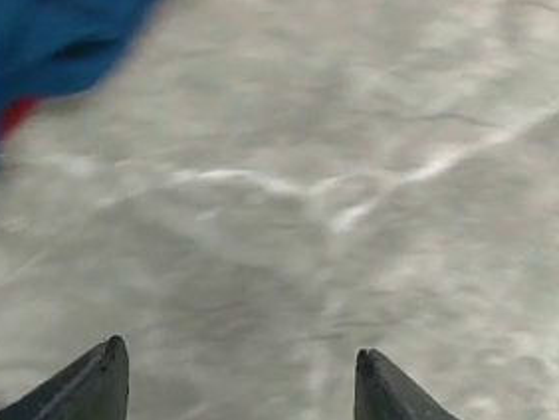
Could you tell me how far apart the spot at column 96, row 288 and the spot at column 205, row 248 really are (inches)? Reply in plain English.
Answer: Measured in 3D, the distance from the spot at column 96, row 288 to the spot at column 205, row 248 is 1.6 in.
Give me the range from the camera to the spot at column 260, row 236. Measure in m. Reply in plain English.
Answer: The depth of the spot at column 260, row 236 is 0.286 m.
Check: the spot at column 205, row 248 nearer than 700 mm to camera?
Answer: yes
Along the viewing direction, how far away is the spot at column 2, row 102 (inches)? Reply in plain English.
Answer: In this image, the depth of the spot at column 2, row 102 is roughly 8.5 in.
